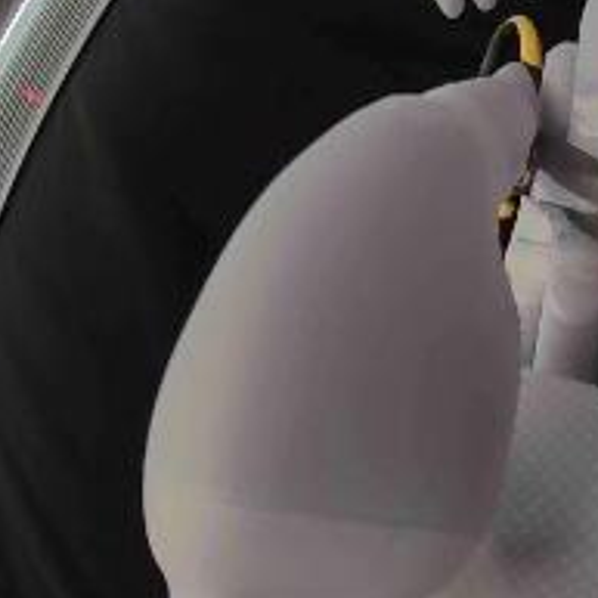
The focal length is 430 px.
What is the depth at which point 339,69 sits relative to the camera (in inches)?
27.34

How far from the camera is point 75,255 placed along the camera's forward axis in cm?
91.7

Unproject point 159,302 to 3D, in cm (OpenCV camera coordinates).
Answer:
(-25.2, 1.2, 77.2)

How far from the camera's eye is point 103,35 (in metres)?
1.11

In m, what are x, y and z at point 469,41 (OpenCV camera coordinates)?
(0.264, -0.331, 0.576)

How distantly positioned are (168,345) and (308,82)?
0.44m

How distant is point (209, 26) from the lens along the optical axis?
903mm

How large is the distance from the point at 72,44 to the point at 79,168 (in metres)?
0.38

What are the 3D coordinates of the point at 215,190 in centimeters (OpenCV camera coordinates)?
(-15.6, -15.1, 76.8)

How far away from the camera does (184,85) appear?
0.89m

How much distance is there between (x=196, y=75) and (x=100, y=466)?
0.65 m

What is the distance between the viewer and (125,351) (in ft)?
2.58

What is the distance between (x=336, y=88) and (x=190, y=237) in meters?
0.34

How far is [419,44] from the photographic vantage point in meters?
0.62

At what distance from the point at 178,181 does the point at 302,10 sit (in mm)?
368

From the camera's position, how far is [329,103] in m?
0.69

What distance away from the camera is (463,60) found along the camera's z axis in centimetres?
57.5
